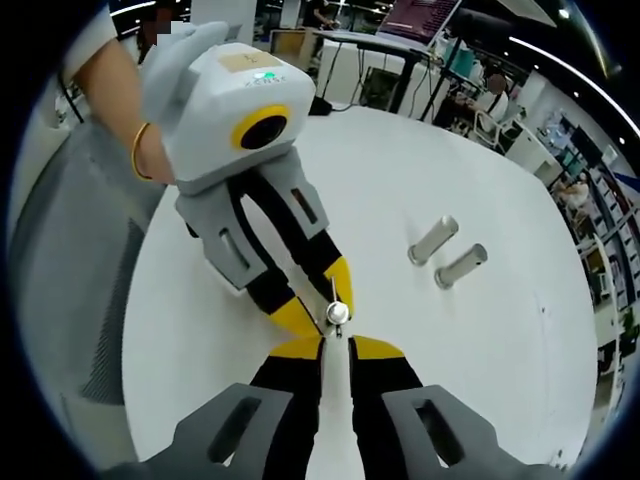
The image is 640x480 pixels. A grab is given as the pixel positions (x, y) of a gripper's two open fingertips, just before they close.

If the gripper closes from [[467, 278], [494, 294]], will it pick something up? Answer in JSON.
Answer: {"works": false, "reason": "finger_hits_object"}

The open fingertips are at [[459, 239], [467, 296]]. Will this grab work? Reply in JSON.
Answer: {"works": true}

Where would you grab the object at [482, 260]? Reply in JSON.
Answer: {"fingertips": [[450, 249], [471, 284]]}

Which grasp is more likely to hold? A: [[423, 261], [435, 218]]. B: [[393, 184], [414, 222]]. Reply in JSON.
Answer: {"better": "A", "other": "misses"}

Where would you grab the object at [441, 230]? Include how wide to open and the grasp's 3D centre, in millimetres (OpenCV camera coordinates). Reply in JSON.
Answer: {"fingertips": [[419, 225], [447, 256]], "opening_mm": 42, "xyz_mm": [101, -4, 191]}

